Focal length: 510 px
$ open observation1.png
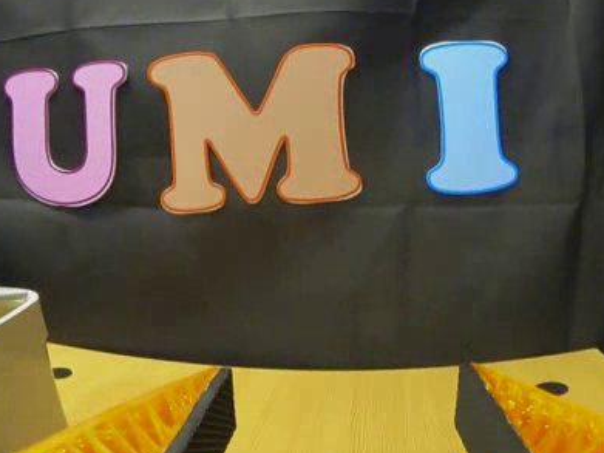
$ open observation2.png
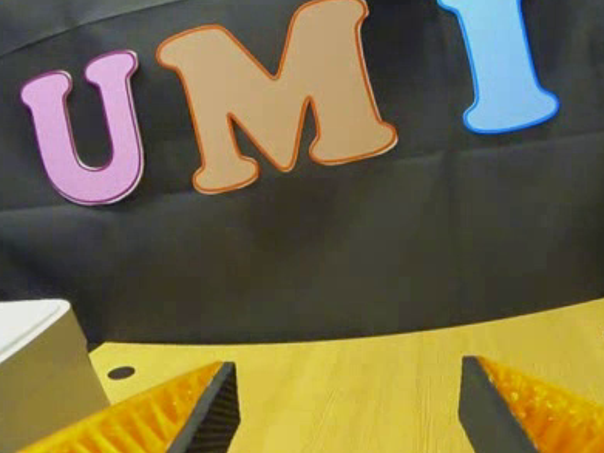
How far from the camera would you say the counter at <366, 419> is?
About 0.602 m.
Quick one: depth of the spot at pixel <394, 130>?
About 0.760 m.
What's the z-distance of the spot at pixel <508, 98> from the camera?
About 0.708 m.
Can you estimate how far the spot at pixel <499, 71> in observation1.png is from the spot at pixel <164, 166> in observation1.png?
About 0.603 m.
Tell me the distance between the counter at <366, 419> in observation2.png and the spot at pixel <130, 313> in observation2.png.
About 0.552 m.
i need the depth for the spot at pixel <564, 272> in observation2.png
About 0.751 m.
